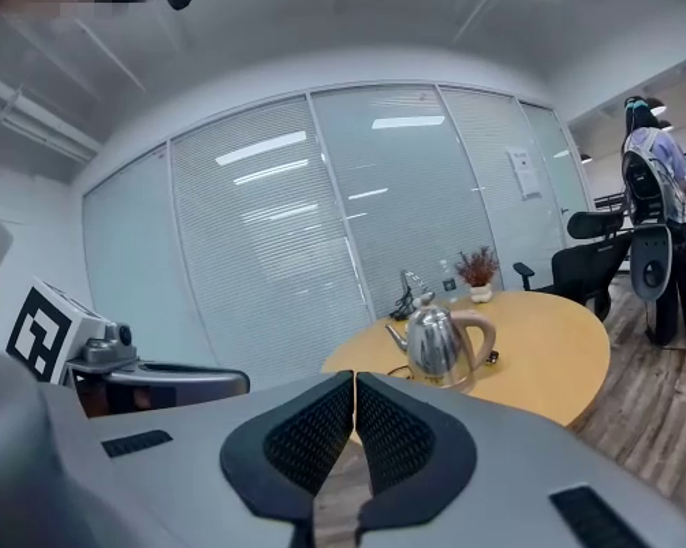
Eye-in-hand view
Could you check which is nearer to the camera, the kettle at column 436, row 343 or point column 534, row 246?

kettle at column 436, row 343

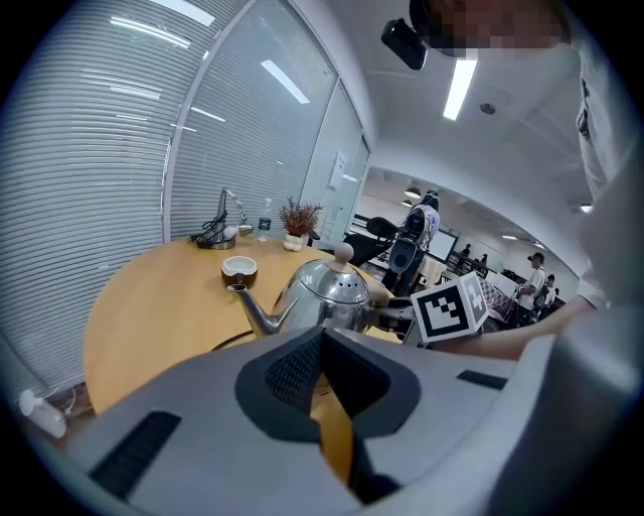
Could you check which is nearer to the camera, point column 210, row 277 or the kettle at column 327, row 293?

kettle at column 327, row 293

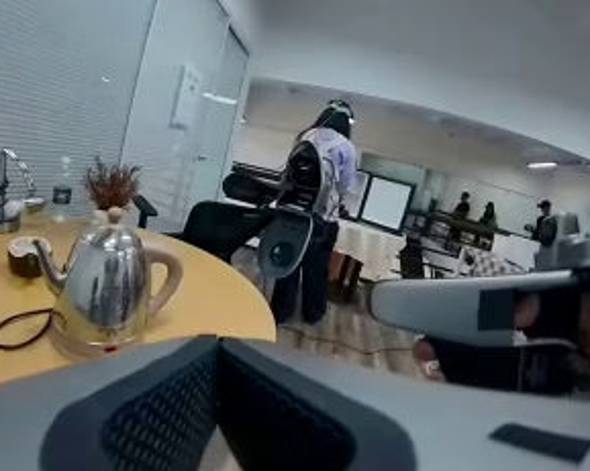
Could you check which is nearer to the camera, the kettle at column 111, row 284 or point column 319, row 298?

kettle at column 111, row 284

